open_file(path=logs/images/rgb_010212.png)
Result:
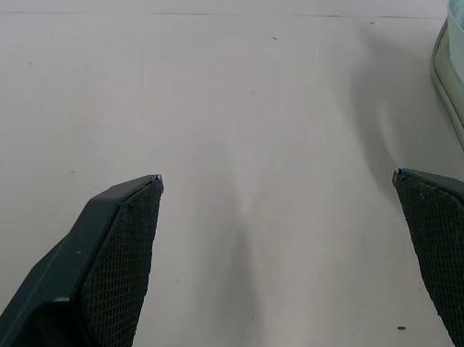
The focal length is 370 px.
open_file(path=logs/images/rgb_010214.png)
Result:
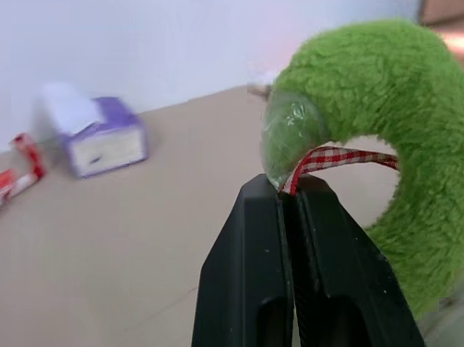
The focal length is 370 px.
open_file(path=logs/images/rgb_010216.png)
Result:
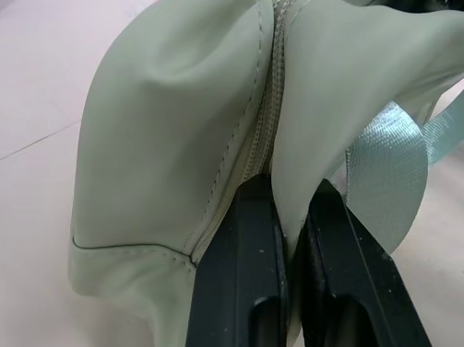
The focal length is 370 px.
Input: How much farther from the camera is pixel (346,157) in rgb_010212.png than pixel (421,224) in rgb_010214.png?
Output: 12.2 cm
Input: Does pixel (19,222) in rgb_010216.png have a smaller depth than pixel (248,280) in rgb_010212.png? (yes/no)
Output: no
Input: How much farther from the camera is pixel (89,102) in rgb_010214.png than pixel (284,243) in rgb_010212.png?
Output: 33.4 cm
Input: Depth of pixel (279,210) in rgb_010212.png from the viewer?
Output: 17.4 cm
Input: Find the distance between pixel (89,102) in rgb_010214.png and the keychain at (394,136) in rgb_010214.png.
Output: 47.9 cm
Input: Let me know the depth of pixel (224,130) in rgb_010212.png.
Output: 20.8 cm
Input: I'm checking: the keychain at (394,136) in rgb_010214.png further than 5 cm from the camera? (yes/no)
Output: yes
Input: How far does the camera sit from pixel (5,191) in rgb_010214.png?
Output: 43.0 cm
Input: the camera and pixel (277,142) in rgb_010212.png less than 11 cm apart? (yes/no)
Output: no
